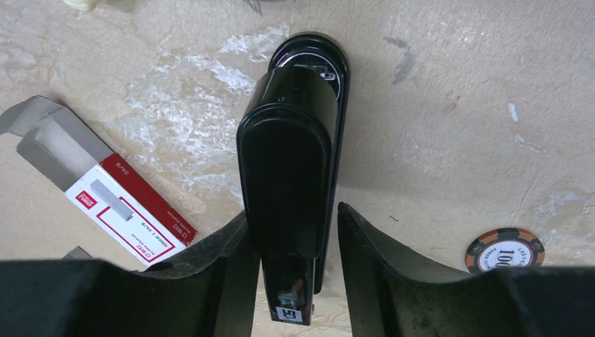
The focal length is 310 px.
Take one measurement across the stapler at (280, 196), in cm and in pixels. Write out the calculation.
Physical span ≈ 12.4 cm
Opposite edges: (267, 300), (303, 33)
Span in pixels = √((303 − 267)² + (300 − 33)²) = 269 px
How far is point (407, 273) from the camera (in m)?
0.07
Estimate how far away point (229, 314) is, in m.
0.07
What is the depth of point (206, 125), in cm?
15.8
